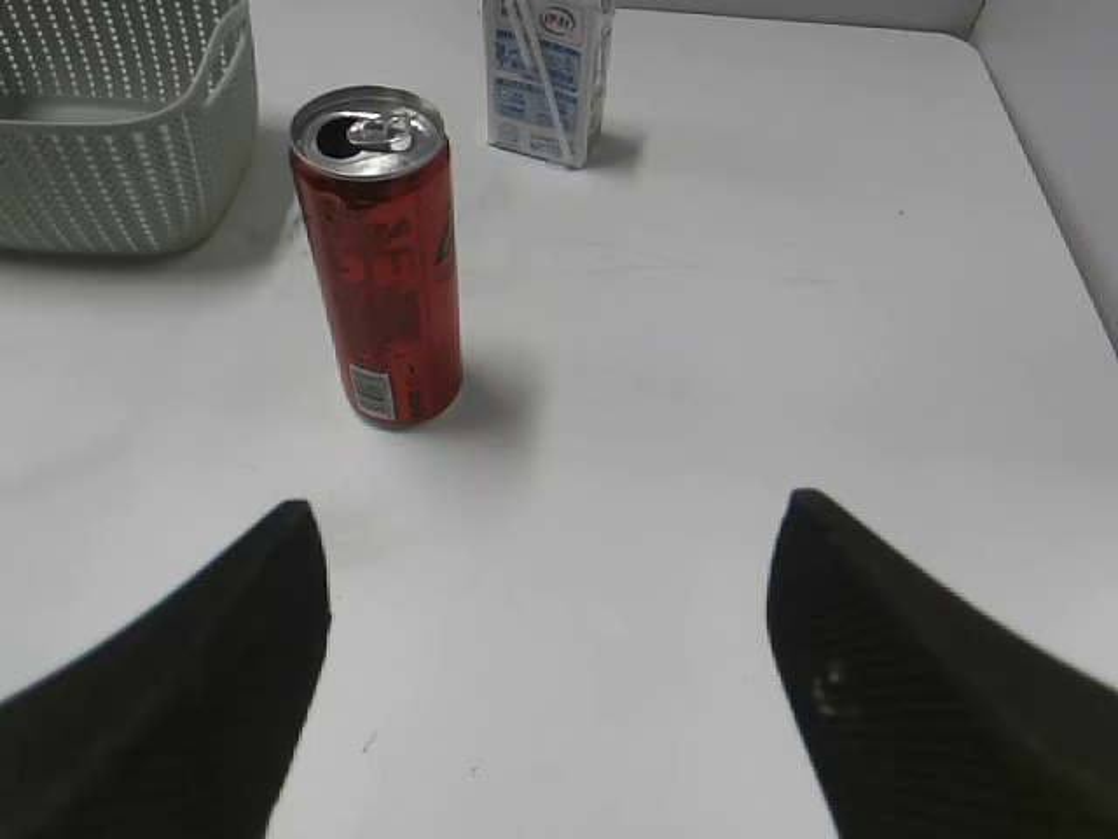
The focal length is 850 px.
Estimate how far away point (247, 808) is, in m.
0.092
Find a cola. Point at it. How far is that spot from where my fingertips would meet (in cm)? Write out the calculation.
Where the fingertips would meet: pixel (554, 567), depth ≈ 12.1 cm
Cola: pixel (386, 263), depth ≈ 30.6 cm
Ahead = object depth − fingertip depth = 30.6 − 12.1 = 18.5 cm
Right of the fingertips ≈ -6.2 cm
Down from the fingertips ≈ -7.0 cm
Distance = √(ahead² + right² + down²) = √(18.5² + (-6.2)² + (-7.0)²) = 20.7 cm
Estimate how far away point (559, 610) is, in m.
0.333
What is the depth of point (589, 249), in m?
0.464
